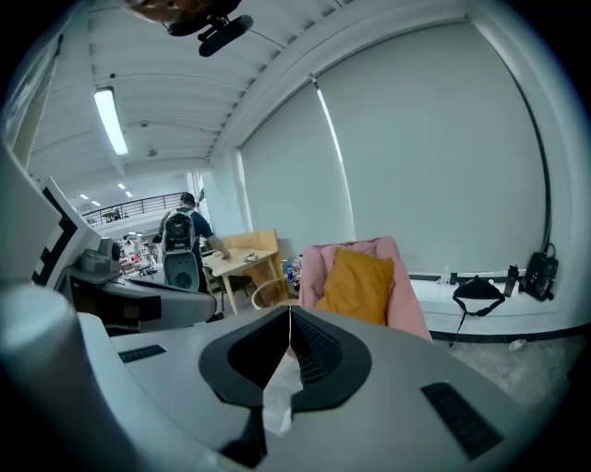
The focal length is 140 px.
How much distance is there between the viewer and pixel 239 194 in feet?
7.389

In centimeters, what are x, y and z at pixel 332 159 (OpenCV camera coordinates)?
(36.5, -71.3, 120.6)

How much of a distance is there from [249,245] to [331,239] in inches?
51.99

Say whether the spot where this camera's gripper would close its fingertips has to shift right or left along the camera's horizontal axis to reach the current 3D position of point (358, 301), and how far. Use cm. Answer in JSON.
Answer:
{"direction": "right", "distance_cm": 32.6}

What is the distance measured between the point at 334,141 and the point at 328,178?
0.359 meters

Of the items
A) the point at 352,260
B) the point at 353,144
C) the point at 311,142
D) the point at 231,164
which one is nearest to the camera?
the point at 352,260

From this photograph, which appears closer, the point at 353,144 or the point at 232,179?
the point at 353,144

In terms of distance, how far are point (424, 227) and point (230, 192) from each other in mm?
2701

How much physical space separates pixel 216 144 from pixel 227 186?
0.926 metres

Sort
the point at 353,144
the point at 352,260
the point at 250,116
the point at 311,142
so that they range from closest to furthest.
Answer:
the point at 352,260 < the point at 353,144 < the point at 311,142 < the point at 250,116

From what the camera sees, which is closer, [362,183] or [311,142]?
[362,183]

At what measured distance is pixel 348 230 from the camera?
4.237ft

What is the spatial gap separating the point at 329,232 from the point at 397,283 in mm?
877

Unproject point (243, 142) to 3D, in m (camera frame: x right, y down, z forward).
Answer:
(-0.875, -1.593, 2.066)

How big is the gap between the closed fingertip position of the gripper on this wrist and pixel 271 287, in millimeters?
1795

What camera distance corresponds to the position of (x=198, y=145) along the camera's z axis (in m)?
2.085

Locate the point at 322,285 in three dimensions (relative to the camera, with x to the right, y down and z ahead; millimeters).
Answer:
(182, 325, 860)

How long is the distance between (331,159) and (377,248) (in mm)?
903

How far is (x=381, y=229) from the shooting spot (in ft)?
3.434

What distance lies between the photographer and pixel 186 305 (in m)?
0.093

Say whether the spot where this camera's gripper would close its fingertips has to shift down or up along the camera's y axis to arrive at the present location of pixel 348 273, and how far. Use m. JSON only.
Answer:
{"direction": "down", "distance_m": 0.160}

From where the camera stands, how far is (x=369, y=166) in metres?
0.992

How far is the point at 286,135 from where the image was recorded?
146.7cm

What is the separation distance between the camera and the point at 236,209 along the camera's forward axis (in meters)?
2.303

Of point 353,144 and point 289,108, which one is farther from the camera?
point 289,108

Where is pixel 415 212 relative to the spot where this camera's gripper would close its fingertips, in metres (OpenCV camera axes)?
(0.902, -0.220, 0.735)

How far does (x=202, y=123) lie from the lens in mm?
1579
